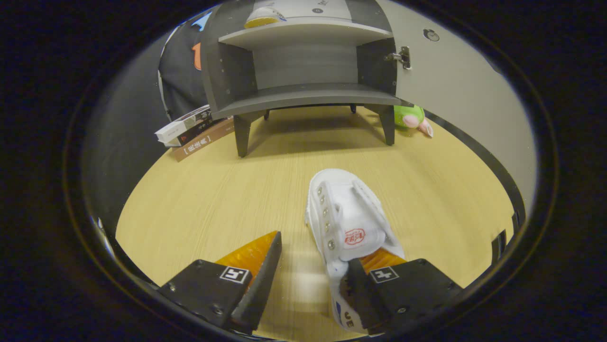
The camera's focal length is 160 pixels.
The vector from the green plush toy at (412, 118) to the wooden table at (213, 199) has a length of 20.7 inches.
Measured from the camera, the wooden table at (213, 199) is 9.2 inches away.
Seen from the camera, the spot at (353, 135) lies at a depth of 14.7 inches.
